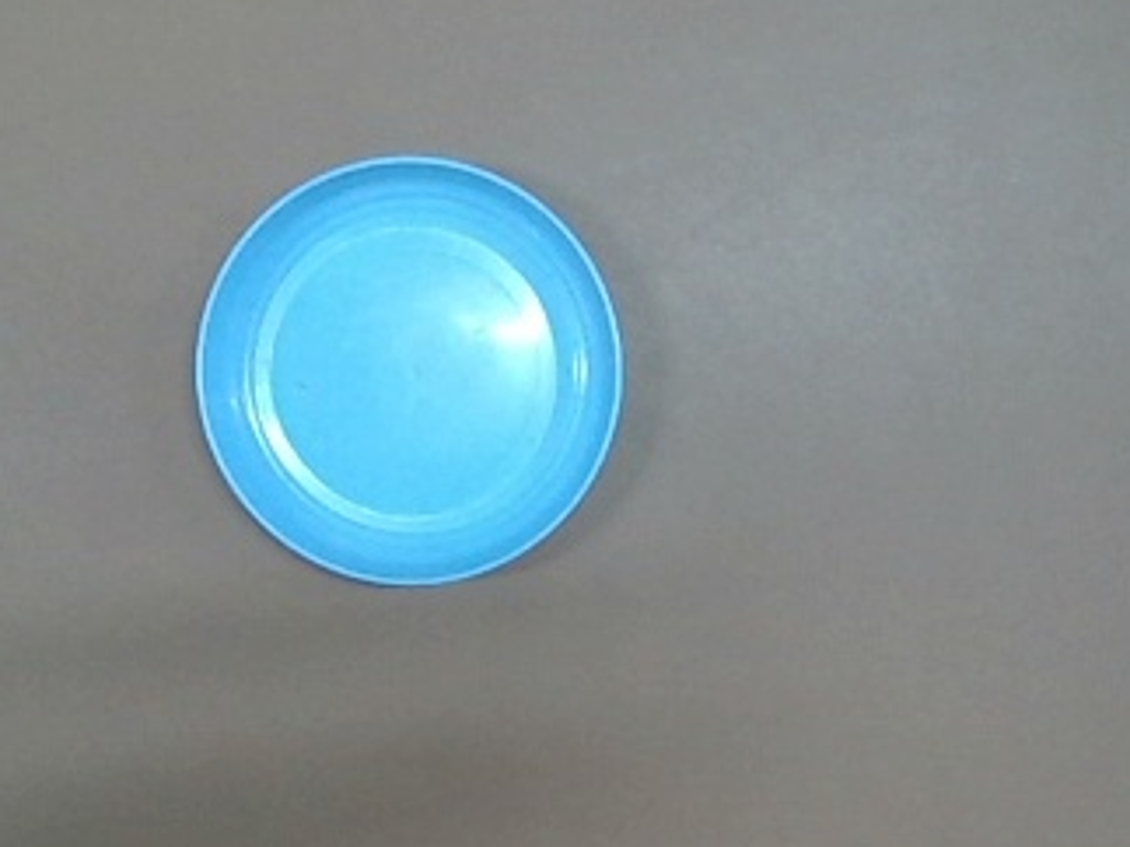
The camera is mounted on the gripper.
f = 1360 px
The true width of the blue plate is 19.7 cm.
